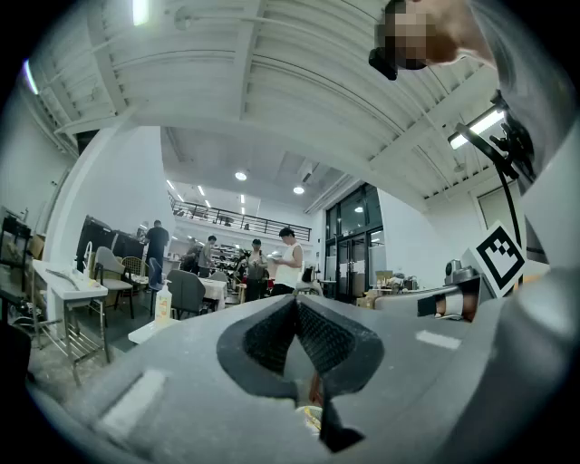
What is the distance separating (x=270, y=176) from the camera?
22.171 ft

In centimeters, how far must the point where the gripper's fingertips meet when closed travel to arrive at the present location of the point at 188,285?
151.9

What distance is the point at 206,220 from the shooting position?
6.387 m

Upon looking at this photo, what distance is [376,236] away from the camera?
406.7 centimetres

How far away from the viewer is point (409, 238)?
2660mm

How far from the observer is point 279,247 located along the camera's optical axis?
7.143m

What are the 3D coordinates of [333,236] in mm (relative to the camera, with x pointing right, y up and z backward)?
(1937, -414, -6219)

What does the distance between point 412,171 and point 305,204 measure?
6407 millimetres

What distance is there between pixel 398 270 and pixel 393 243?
2.294 ft

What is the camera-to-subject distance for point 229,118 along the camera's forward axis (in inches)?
44.94

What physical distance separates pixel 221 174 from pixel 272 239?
4.439m

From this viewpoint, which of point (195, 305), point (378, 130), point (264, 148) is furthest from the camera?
point (264, 148)

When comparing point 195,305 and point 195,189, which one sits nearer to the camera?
point 195,305

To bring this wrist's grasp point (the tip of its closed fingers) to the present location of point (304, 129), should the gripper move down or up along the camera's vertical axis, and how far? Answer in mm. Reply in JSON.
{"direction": "up", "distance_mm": 1214}

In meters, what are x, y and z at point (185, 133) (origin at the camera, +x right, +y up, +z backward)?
(-4.557, 4.032, -4.249)

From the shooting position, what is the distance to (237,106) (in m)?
1.062

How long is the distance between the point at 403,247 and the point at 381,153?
242.2cm

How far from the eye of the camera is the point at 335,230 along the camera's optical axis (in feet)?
20.274

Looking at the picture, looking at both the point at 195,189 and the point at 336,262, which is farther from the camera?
the point at 195,189

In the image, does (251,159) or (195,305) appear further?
(251,159)

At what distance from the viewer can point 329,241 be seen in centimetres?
630.3

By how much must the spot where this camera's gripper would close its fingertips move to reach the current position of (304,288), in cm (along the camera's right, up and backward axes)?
(49.9, -239.1, -512.5)

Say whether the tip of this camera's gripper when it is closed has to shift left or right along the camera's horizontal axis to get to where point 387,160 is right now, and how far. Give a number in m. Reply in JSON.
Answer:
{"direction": "right", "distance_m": 1.339}

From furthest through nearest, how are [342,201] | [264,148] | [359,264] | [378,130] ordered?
[342,201] > [264,148] > [359,264] > [378,130]

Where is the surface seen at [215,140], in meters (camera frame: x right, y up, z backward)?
(-3.275, 3.712, -4.794)

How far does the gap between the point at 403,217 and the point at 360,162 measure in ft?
7.665

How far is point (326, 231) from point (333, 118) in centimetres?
587.9
